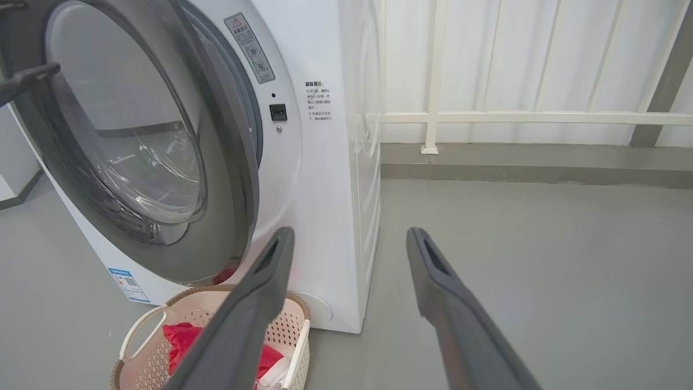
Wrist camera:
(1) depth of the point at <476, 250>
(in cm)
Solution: 74.2 centimeters
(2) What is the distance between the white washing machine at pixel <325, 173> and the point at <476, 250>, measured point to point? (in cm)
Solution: 54.7 centimeters
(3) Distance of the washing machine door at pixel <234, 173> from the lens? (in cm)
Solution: 25.6 centimeters
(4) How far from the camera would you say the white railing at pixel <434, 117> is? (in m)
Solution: 1.034 meters
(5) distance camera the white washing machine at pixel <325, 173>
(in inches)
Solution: 14.6 inches
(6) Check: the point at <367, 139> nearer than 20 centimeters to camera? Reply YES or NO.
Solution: NO
